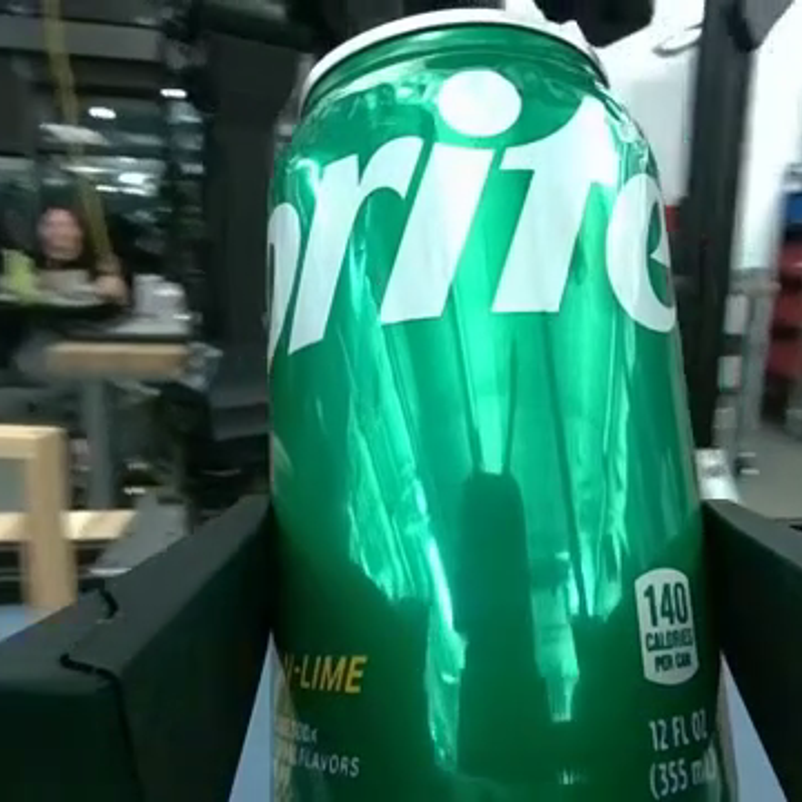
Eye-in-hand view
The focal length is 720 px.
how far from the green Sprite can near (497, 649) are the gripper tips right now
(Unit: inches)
1.0

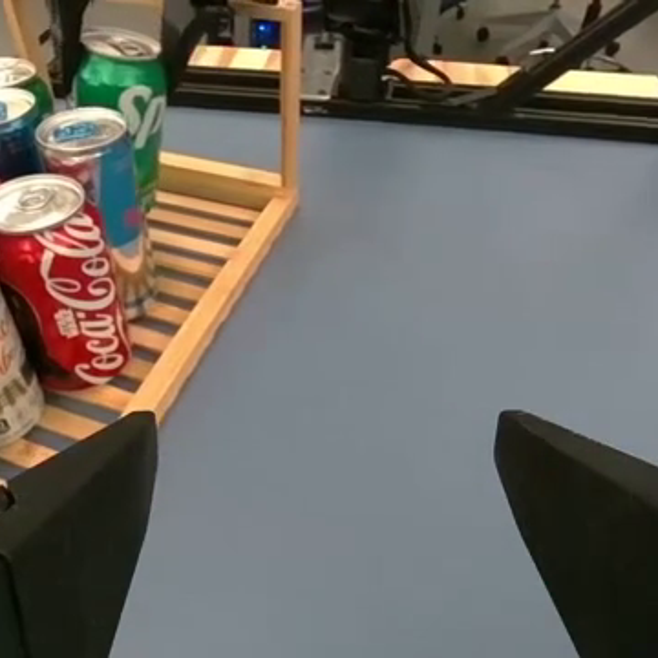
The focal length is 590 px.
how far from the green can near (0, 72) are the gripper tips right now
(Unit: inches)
16.4

